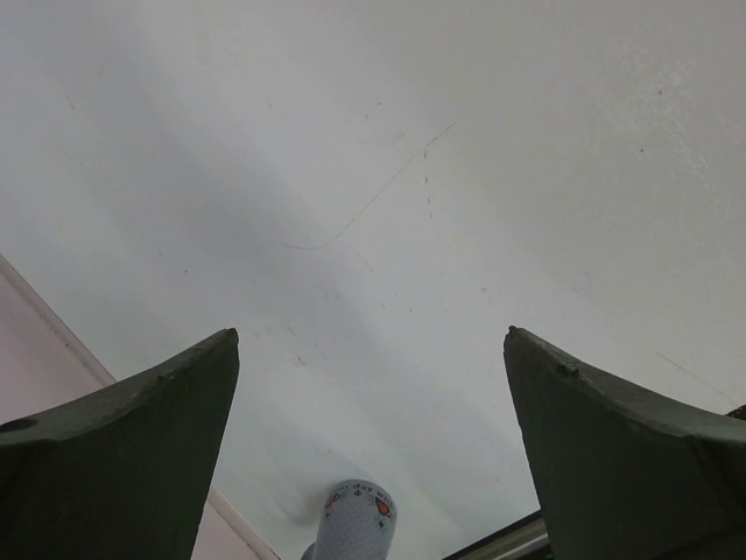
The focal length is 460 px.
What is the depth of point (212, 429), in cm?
12.5
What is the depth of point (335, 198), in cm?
36.1
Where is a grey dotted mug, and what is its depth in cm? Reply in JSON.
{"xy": [356, 518], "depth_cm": 38.7}
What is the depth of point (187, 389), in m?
0.108
